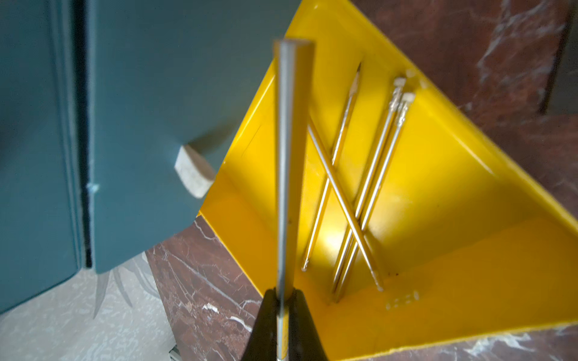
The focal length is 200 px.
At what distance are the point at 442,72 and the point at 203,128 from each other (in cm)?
14.7

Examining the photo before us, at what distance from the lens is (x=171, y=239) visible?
0.39 metres

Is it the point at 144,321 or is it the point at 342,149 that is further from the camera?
the point at 144,321

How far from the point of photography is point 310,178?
0.19 meters

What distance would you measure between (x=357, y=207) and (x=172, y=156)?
14.2cm

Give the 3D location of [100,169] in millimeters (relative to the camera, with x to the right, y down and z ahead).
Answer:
(-69, -4, 77)

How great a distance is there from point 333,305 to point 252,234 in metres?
0.11

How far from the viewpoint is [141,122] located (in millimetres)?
75

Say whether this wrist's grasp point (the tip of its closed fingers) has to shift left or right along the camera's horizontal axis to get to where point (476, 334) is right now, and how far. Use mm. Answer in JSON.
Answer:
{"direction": "right", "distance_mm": 89}

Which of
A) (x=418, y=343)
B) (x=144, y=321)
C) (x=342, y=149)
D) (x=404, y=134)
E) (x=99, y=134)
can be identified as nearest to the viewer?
(x=99, y=134)

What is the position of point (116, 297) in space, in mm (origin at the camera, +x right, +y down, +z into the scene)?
(-404, 262, 493)

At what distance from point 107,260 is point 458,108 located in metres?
0.23

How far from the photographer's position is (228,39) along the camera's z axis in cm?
7.6

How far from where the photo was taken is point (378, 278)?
0.17 meters

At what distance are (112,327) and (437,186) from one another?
0.70m

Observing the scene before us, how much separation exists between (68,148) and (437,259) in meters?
0.21

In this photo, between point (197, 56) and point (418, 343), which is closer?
point (197, 56)

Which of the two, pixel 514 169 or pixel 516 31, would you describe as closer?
pixel 514 169

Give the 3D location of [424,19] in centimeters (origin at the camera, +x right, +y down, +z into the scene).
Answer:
(8.7, -9.3, 12.4)

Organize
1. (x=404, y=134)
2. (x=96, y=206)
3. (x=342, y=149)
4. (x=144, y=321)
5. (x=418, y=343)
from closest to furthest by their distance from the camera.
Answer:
1. (x=96, y=206)
2. (x=418, y=343)
3. (x=404, y=134)
4. (x=342, y=149)
5. (x=144, y=321)

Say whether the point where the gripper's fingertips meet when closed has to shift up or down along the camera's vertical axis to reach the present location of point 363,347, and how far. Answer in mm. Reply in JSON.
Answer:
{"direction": "down", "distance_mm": 54}

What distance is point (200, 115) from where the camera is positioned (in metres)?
0.09

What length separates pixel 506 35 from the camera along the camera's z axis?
0.358 ft

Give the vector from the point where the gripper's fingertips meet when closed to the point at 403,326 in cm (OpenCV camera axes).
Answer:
(7.5, 3.4, 3.1)

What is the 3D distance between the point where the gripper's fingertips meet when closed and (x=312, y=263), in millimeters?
128

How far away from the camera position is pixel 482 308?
10.0 centimetres

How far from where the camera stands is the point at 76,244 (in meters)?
0.10
